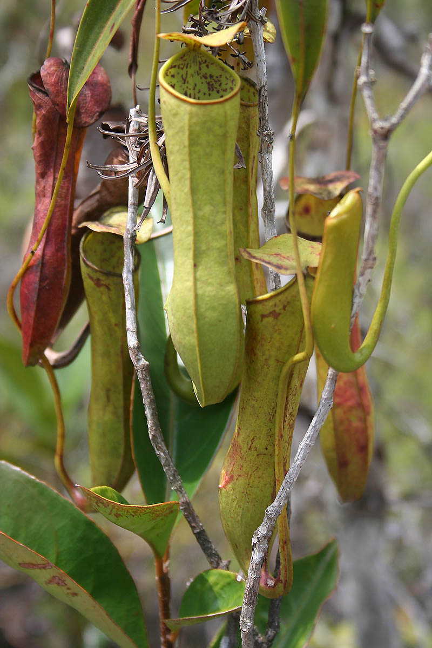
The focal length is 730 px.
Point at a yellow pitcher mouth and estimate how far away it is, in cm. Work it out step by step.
Location: (201, 82)
Edge pixels: (161, 69), (240, 87)
Apparent size = √((240 - 161)² + (87 - 69)²) = 81 px
Physical size ≈ 3.2 cm
Distance from the camera = focal length · physical size / apparent size = 730 · 3.2 / 81 = 28.8 cm
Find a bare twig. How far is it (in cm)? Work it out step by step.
Location: (146, 371)
Edge pixels: (133, 109), (214, 566)
Apparent size = √((214 - 133)² + (566 - 109)²) = 464 px
Physical size ≈ 19.5 cm
Distance from the camera = focal length · physical size / apparent size = 730 · 19.5 / 464 = 30.7 cm
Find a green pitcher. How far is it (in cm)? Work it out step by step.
Location: (203, 218)
Edge pixels: (195, 49), (210, 402)
Apparent size = √((210 - 195)² + (402 - 49)²) = 353 px
Physical size ≈ 13.1 cm
Distance from the camera = focal length · physical size / apparent size = 730 · 13.1 / 353 = 27.1 cm
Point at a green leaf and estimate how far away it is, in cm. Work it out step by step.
Location: (174, 411)
Edge pixels: (146, 244), (189, 495)
Apparent size = √((189 - 146)² + (495 - 244)²) = 255 px
Physical size ≈ 13.6 cm
Distance from the camera = focal length · physical size / apparent size = 730 · 13.6 / 255 = 38.9 cm
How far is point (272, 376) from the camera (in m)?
0.290
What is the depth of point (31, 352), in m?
0.357
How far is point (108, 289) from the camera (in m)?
0.339
